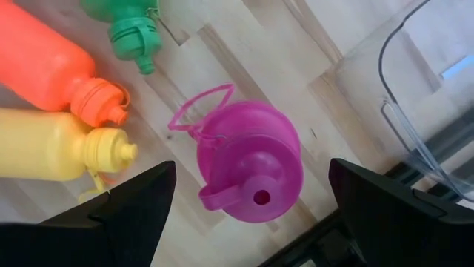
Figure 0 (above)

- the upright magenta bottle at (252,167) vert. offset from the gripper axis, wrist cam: Up 0.3 centimeters.
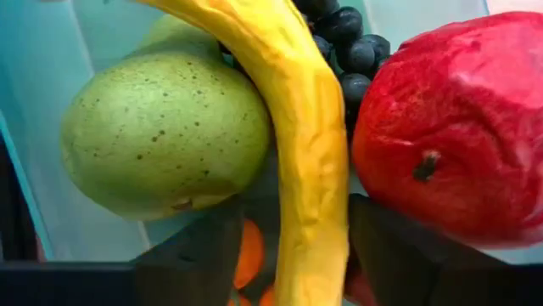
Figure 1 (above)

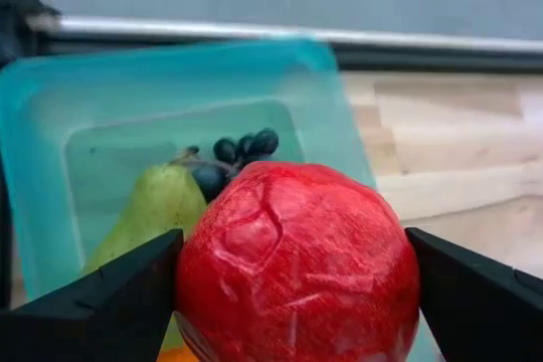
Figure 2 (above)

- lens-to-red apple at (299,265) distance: 7.8 centimeters.
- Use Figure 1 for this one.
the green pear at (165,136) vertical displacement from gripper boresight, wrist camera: Up 3.2 centimeters.
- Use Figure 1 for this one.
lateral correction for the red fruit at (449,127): Right.
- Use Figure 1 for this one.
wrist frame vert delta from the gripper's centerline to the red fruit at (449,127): Up 3.7 centimeters.
